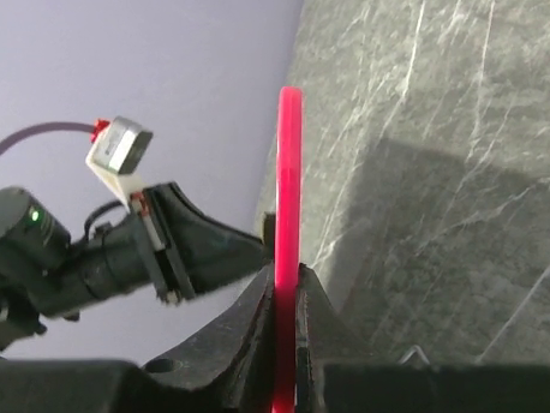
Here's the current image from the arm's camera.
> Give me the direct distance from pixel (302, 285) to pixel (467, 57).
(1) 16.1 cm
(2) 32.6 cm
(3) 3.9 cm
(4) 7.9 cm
2
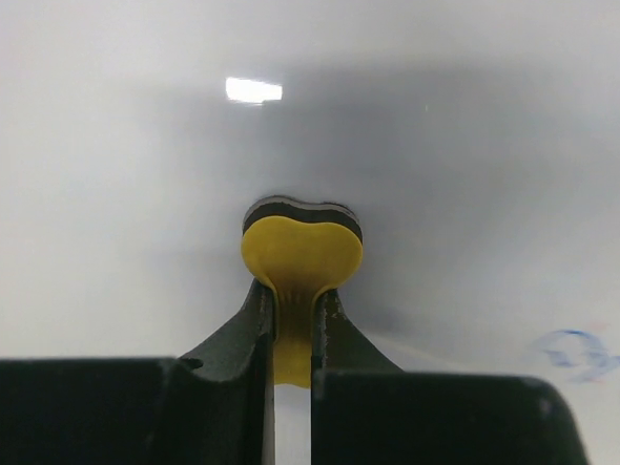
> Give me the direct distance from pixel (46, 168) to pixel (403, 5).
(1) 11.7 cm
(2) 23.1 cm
1
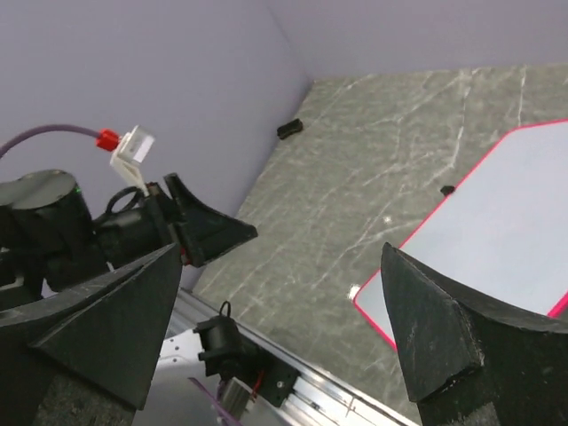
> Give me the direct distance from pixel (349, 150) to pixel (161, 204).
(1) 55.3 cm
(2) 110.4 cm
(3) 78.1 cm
1
